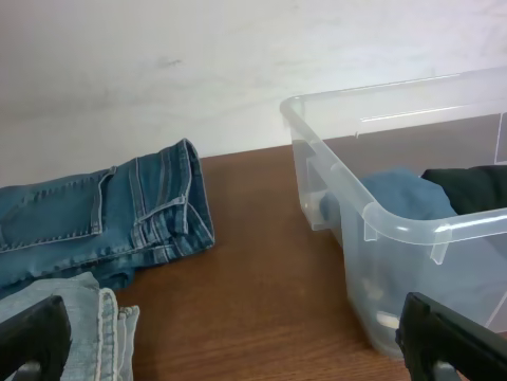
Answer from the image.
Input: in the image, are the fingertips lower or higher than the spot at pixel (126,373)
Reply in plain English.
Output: The fingertips are higher in the image.
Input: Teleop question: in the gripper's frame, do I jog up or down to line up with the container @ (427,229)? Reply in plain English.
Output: To aim directly at the container @ (427,229), the end effector must shift, in its own frame, down.
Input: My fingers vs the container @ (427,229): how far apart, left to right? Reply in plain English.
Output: The left/right gap between the gripper fingers and the container @ (427,229) measures 10.0 cm right.
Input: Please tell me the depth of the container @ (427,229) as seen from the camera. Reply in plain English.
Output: The depth of the container @ (427,229) is 17.9 cm.
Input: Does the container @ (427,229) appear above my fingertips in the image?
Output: Yes.
